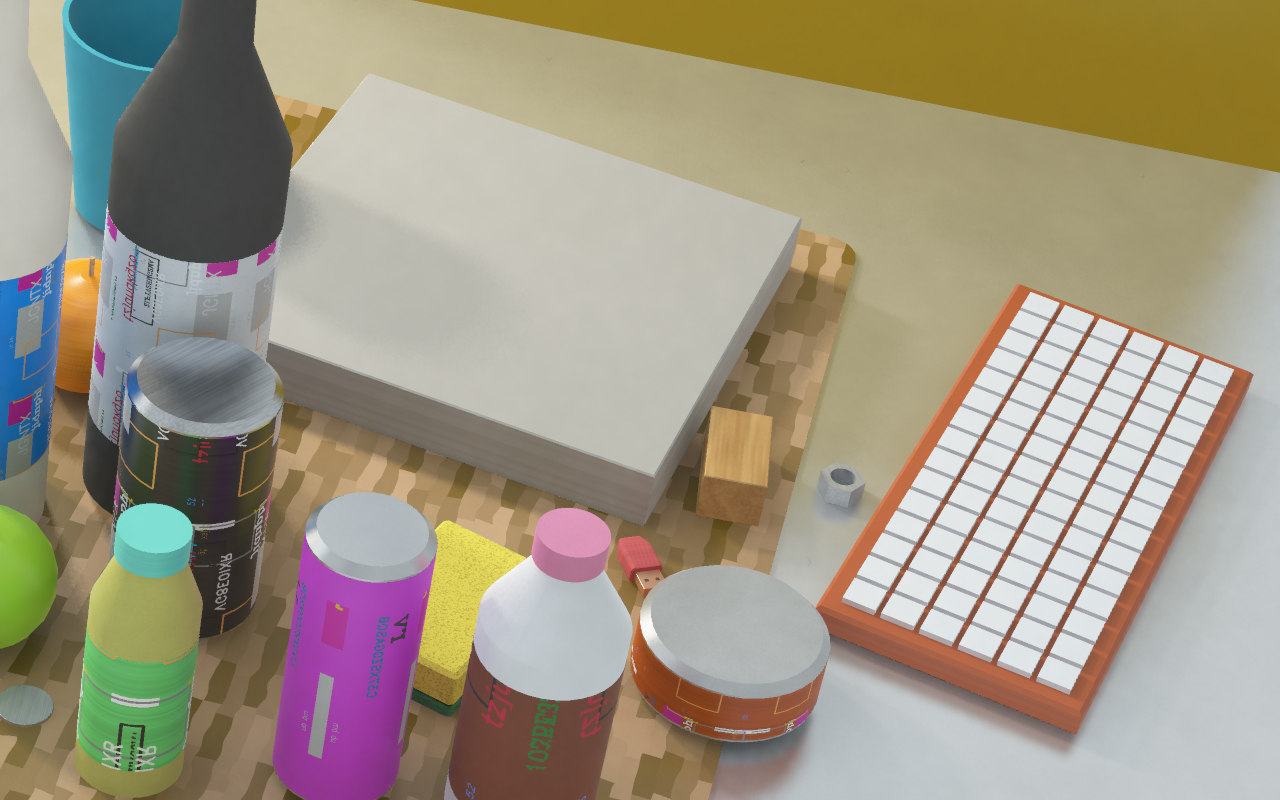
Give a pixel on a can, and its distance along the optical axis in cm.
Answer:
(353, 647), 142.3 cm

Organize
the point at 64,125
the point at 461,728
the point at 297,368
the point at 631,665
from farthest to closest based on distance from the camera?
the point at 64,125, the point at 297,368, the point at 631,665, the point at 461,728

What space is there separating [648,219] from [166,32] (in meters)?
0.258

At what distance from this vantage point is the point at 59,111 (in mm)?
1848

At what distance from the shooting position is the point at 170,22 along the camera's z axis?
1.773 metres

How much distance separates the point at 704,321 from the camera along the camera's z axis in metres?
1.742

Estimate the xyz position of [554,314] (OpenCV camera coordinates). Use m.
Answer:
(-0.041, -0.041, 1.726)

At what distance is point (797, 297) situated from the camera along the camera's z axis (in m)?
1.825

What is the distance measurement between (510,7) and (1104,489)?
55.5 cm

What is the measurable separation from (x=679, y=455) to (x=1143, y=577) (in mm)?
225

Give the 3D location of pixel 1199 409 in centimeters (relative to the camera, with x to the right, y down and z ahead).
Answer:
(27.9, 0.5, 178.2)

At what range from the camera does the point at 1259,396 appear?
182.9 cm

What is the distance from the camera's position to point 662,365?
170.8 centimetres

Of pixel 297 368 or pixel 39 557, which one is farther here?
pixel 297 368

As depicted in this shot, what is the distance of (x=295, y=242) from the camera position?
1736 mm

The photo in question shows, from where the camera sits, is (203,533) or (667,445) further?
(667,445)

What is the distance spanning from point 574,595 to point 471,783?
106 millimetres

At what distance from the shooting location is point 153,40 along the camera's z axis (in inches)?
70.01
